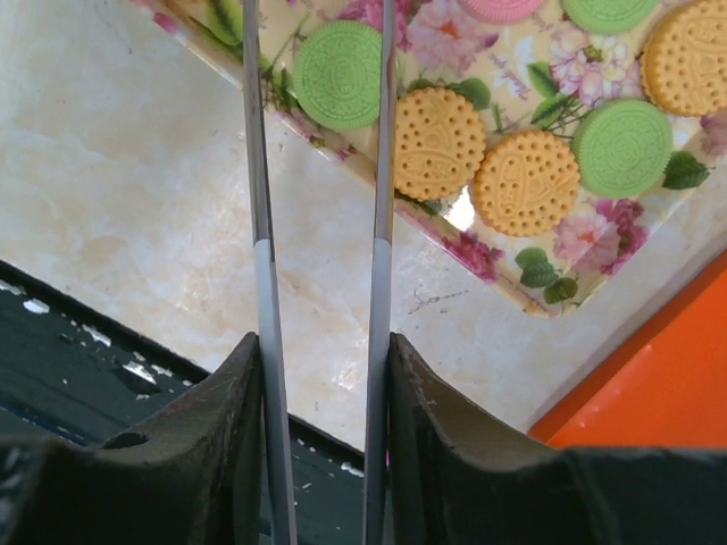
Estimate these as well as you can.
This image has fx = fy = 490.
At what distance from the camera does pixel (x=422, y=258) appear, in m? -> Around 0.247 metres
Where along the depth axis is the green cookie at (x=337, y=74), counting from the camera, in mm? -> Around 207 millimetres
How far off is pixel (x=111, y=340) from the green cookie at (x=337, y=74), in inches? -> Around 6.8 inches
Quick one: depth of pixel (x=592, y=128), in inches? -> Around 8.7 inches
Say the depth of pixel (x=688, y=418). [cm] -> Around 28.4 centimetres
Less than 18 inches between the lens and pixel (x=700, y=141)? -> Yes
